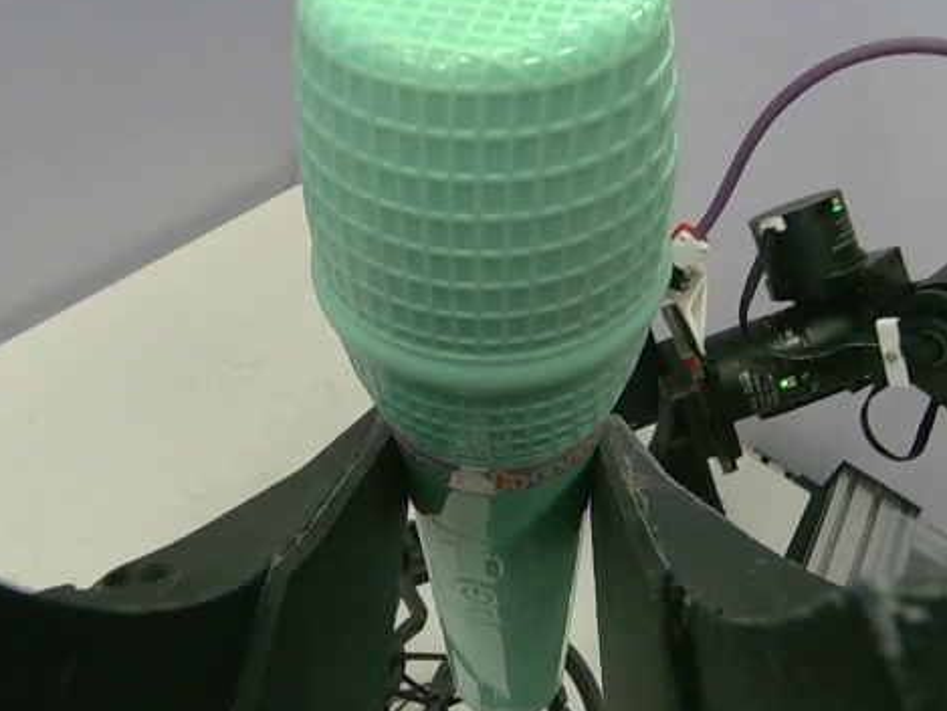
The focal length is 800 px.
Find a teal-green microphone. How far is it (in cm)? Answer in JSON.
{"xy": [485, 75], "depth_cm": 6.7}
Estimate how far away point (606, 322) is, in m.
0.090
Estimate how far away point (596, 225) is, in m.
0.080
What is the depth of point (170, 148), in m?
0.798
